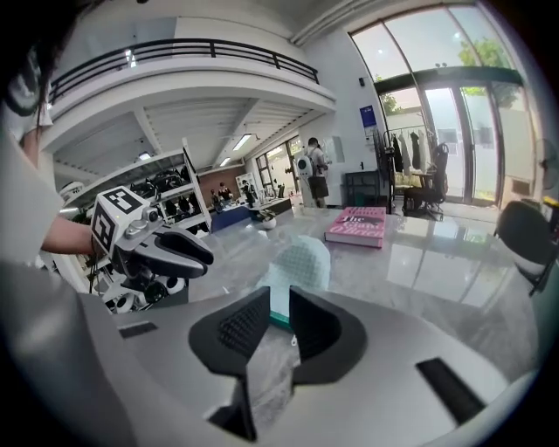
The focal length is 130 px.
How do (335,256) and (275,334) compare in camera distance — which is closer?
(275,334)

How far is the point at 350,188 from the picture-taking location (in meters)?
2.895

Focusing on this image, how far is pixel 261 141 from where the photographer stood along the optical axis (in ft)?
14.446

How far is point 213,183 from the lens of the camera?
4.675 metres

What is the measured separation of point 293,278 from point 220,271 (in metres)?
0.254

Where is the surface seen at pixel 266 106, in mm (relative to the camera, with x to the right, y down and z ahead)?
(-279, -2475, 2313)

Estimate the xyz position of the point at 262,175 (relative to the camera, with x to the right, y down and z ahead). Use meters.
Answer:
(-0.665, -1.745, 4.891)

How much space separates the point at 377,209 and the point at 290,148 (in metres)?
4.553

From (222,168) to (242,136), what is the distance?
6.763ft

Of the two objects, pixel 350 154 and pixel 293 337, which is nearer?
pixel 293 337

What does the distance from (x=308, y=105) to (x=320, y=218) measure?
2.931 m

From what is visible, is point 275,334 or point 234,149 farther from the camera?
point 234,149

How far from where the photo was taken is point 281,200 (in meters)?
0.812

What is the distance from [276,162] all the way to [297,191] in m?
1.365

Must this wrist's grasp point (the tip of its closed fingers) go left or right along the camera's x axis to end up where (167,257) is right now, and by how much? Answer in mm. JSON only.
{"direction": "left", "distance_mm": 144}

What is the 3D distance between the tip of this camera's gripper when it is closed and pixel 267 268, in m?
0.244

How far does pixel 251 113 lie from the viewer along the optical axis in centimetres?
223.3

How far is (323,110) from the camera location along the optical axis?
247.3cm

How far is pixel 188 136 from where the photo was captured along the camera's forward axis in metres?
2.438

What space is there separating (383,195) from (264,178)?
394.1 cm

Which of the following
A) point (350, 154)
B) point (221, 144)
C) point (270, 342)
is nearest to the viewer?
point (270, 342)

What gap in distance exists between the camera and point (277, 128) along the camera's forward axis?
12.195 feet

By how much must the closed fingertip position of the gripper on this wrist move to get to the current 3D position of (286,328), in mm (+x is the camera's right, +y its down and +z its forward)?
(17, 120, 68)

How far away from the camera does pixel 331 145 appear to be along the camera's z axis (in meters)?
2.795

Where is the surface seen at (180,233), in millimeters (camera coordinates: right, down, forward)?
(-167, 22, 191)

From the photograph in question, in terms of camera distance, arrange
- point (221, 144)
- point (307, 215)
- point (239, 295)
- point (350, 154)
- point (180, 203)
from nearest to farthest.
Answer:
point (239, 295) → point (307, 215) → point (180, 203) → point (350, 154) → point (221, 144)

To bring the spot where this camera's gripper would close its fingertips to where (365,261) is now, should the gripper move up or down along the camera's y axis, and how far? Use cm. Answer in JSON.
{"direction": "down", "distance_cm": 4.1}
